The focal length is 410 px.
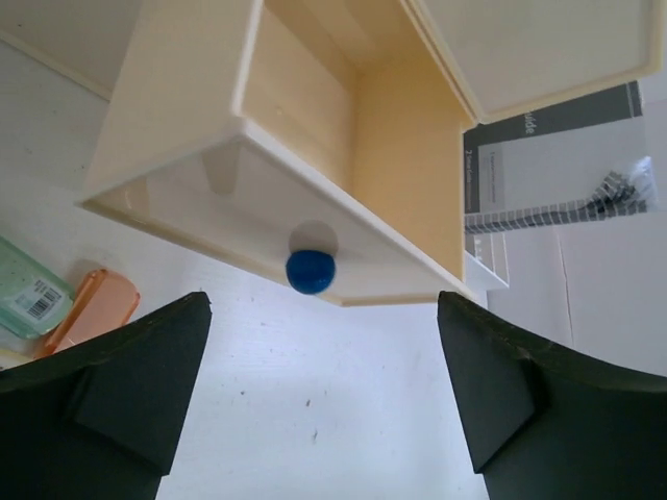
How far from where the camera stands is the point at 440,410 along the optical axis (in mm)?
534

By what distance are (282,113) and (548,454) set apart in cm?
18.4

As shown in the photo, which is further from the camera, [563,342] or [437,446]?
[563,342]

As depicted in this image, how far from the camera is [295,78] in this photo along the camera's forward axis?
211mm

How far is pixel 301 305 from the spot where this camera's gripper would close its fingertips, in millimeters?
183

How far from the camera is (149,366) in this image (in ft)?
0.335

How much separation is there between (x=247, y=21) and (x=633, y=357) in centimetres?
79.7

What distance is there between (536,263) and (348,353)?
0.561 m

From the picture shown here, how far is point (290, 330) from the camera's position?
0.314m

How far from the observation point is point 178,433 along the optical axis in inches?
4.76

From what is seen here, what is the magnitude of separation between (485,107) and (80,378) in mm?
211

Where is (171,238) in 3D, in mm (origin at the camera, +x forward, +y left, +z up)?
(144, 58, 6)

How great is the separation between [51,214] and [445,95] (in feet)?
0.688

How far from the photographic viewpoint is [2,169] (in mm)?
173

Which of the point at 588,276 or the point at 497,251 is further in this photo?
the point at 588,276

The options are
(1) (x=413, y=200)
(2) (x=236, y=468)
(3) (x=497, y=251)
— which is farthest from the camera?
(3) (x=497, y=251)

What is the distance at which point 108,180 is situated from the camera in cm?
10.7

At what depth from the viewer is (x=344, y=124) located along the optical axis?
0.815 ft

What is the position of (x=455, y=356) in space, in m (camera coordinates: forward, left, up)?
(0.126, -0.037, -0.031)

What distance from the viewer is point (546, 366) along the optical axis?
0.252ft

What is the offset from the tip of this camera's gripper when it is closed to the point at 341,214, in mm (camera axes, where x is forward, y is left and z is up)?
(-37, -7, 28)

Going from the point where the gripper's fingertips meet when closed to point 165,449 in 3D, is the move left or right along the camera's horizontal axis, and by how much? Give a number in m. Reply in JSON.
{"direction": "left", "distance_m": 0.041}

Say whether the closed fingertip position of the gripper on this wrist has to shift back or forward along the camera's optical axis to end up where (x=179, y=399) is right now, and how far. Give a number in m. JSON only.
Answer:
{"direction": "back", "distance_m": 0.029}

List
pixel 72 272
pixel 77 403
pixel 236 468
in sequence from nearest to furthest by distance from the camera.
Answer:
1. pixel 77 403
2. pixel 72 272
3. pixel 236 468

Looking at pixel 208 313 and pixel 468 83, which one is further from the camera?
pixel 468 83

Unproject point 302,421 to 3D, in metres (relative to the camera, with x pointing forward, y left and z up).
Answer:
(0.310, 0.026, -0.126)

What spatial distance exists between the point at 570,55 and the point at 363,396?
0.314 meters
